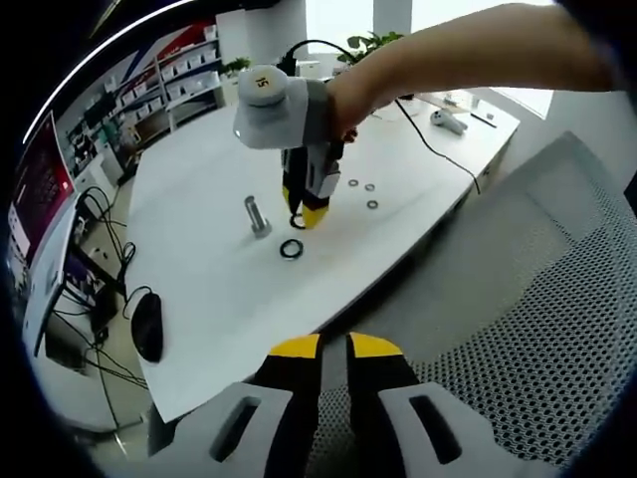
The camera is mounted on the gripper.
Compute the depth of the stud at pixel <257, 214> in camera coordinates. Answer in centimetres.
29.3 centimetres

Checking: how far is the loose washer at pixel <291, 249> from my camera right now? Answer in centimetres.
30.5 centimetres

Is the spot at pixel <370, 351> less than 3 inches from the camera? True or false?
false

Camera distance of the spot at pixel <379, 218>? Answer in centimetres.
33.4 centimetres

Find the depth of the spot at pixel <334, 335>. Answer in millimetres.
243 millimetres

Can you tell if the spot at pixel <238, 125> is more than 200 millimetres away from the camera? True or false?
false

